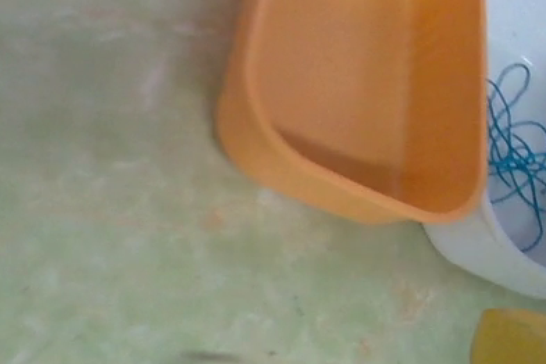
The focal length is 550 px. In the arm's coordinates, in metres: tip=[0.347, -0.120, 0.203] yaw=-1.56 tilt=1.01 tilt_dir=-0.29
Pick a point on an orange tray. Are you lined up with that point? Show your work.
Orange tray: at (350, 110)
Spot straight below the gripper: (25, 344)
Error right in the image ≈ 0.196 m
Error up in the image ≈ 0.159 m
Image right, in the arm's axes = (cos(yaw), sin(yaw)) = (cos(-1.56), sin(-1.56)) = (0.011, -1.000)
Image up, in the arm's axes = (-sin(yaw), cos(yaw)) = (1.000, 0.011)
Move = error right × image right + error up × image up = 0.196 × (0.011, -1.000) + 0.159 × (1.000, 0.011) = (0.161, -0.194) m
Goal = tip + move = (0.347, -0.120) + (0.161, -0.194) = (0.508, -0.314) m
Length of the move = √(0.161² + (-0.194)²) = 0.252 m
Lined up (within 0.02 m)? 0.252 ≥ 0.02, so no
